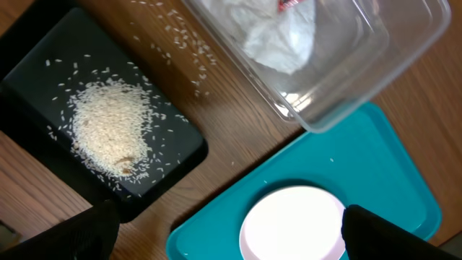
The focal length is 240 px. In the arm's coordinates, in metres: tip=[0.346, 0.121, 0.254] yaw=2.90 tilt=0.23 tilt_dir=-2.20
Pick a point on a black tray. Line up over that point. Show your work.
Black tray: at (55, 32)
Going straight down, the gripper lands at: (215, 111)
Error right in the picture ≈ -0.210 m
Error up in the picture ≈ 0.106 m
Picture right, in the arm's axes = (cos(yaw), sin(yaw)) = (cos(2.90), sin(2.90)) = (-0.971, 0.239)
Picture up, in the arm's axes = (-sin(yaw), cos(yaw)) = (-0.239, -0.971)
Move = error right × picture right + error up × picture up = -0.210 × (-0.971, 0.239) + 0.106 × (-0.239, -0.971) = (0.179, -0.153) m
New position = tip + move = (0.346, 0.121) + (0.179, -0.153) = (0.525, -0.032) m
Length of the move = √(0.179² + (-0.153)²) = 0.235 m
Lined up already (within 0.02 m)? 0.235 ≥ 0.02, so no
